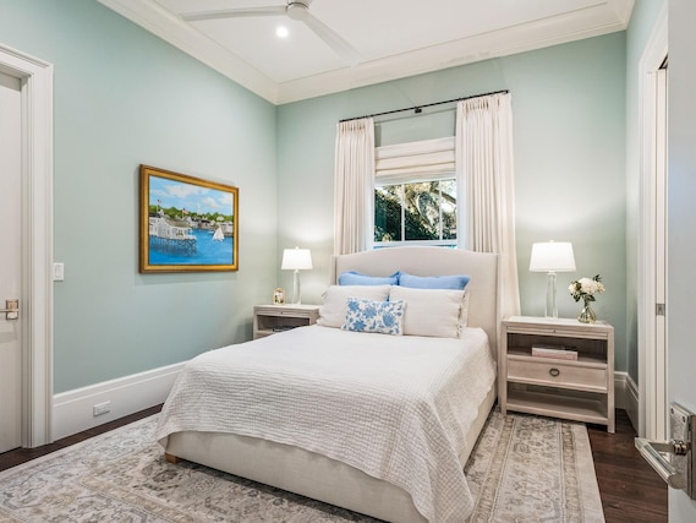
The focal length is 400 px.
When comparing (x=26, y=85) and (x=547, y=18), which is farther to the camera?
(x=547, y=18)

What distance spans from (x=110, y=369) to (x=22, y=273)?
0.90 m

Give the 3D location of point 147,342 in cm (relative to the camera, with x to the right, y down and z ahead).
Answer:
(-163, 66, 327)

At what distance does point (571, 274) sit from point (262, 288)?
10.2ft

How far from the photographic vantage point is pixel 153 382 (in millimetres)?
3290

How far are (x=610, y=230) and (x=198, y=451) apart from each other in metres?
3.37

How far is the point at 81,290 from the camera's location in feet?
9.20

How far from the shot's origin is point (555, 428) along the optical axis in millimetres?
2793

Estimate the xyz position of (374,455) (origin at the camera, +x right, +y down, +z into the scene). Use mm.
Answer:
(114, 819, 1693)

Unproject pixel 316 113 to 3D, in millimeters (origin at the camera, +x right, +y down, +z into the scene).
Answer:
(-359, -1674, 4527)

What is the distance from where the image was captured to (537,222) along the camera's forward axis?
137 inches

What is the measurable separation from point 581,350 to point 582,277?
60cm

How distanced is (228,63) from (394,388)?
360cm

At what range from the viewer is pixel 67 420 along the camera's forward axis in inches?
106

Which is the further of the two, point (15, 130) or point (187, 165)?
point (187, 165)

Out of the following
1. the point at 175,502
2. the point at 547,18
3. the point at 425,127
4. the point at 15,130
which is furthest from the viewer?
the point at 425,127

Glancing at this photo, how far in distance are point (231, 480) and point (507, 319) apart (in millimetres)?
2383

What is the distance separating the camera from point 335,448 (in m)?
1.78

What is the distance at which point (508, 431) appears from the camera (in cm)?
274

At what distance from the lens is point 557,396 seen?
10.8 feet

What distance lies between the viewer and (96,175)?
289 cm

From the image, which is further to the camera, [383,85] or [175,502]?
[383,85]

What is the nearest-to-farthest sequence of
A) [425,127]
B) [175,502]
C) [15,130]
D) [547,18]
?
[175,502], [15,130], [547,18], [425,127]
